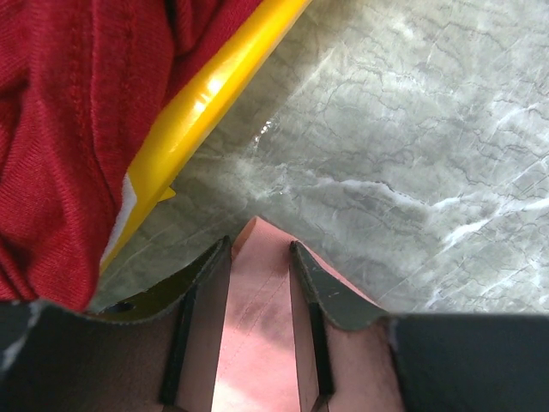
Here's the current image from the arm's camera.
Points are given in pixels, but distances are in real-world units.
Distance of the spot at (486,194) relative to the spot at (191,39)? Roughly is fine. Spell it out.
Fourteen centimetres.
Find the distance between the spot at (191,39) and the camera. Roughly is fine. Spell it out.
Seven centimetres.
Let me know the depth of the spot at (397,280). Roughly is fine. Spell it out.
Fifteen centimetres.
